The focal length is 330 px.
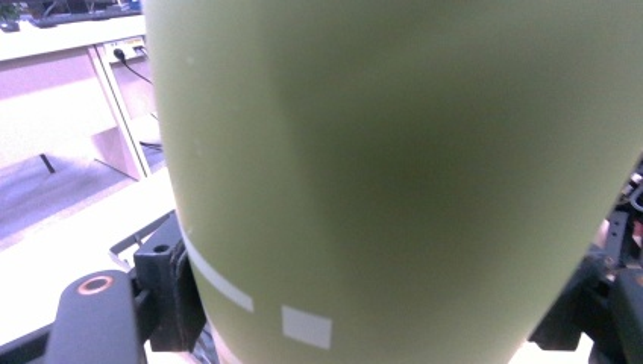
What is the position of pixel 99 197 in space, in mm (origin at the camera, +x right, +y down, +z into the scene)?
(-1069, 75, 1572)

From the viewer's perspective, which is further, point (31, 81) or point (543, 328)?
point (31, 81)

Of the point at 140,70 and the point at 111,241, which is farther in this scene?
the point at 140,70

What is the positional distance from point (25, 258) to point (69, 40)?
1258 millimetres

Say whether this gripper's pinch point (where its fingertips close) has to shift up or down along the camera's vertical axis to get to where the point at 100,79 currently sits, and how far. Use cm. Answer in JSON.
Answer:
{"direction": "up", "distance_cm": 43.2}

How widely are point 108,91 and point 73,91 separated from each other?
0.392 ft

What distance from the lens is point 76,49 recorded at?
1.270 meters

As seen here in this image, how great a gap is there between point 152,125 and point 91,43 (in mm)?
895

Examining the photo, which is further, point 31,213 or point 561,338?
point 31,213

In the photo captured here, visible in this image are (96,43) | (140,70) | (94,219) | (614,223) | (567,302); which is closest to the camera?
(567,302)

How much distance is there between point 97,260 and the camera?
1.147 feet

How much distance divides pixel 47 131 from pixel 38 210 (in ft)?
1.507

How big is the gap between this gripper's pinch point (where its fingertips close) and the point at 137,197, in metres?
0.422

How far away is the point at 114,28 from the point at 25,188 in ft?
3.304

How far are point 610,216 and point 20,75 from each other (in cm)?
165.6

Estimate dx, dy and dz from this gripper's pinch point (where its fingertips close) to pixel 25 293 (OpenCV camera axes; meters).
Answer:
(-0.297, 0.100, 0.203)

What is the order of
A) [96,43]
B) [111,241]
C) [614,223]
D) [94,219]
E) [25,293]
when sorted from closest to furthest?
[614,223], [25,293], [111,241], [94,219], [96,43]

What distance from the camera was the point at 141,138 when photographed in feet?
6.631

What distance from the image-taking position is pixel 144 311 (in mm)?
67

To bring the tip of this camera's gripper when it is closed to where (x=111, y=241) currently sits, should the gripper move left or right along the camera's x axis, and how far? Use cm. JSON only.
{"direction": "left", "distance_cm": 24.9}

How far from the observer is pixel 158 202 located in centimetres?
43.4

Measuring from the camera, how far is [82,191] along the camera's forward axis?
162.4cm

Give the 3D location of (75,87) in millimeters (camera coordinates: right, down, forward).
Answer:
(-988, -381, 1308)

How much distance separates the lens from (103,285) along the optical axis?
0.212 feet

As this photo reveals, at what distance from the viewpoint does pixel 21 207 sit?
154.8 cm

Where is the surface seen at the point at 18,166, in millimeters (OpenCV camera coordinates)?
(-1757, -95, 1896)

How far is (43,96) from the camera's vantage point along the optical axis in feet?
4.077
